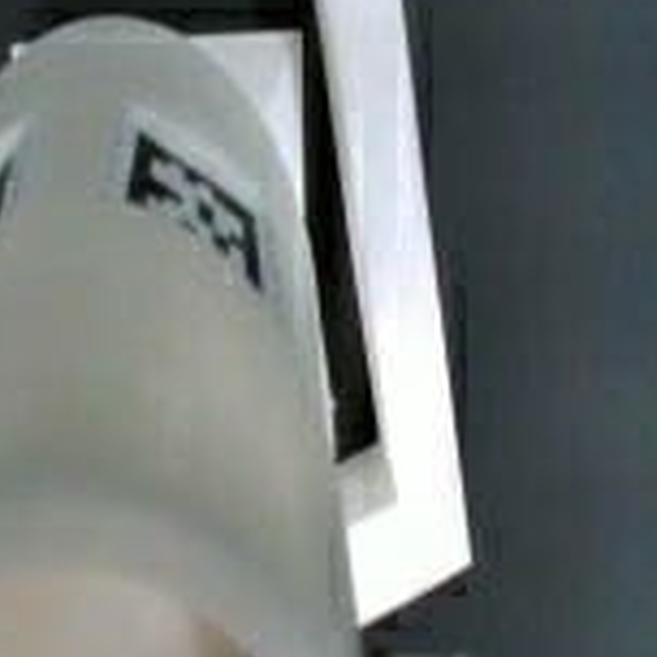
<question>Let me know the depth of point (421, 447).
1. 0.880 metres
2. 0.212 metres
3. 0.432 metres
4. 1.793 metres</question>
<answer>2.</answer>
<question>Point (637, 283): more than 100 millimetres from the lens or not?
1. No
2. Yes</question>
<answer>2.</answer>
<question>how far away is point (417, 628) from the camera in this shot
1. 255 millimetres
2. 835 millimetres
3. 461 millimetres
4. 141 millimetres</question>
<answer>1.</answer>
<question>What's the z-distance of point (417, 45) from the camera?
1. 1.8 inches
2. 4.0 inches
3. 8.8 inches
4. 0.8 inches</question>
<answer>3.</answer>
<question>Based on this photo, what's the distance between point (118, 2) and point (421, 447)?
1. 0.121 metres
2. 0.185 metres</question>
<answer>1.</answer>
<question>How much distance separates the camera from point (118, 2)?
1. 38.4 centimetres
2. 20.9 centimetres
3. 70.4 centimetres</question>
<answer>2.</answer>
